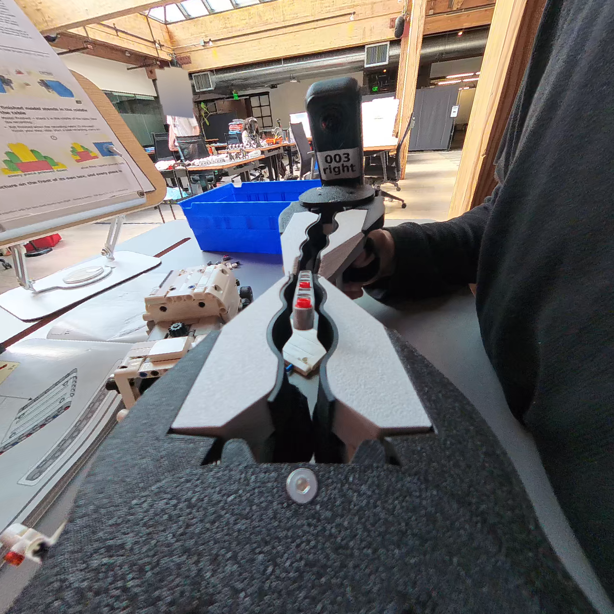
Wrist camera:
Of the point at (177,206) and the point at (140,345), which one is farther from the camera?
A: the point at (140,345) B: the point at (177,206)
Answer: B
Estimate the distance between the camera and the point at (28,406).
A: 45.6 cm B: 12.6 cm C: 6.6 cm D: 24.0 cm
Answer: D
The point at (578,258) is how far from the camera?
A: 23.8 cm B: 13.7 cm C: 72.0 cm D: 41.4 cm
Answer: B
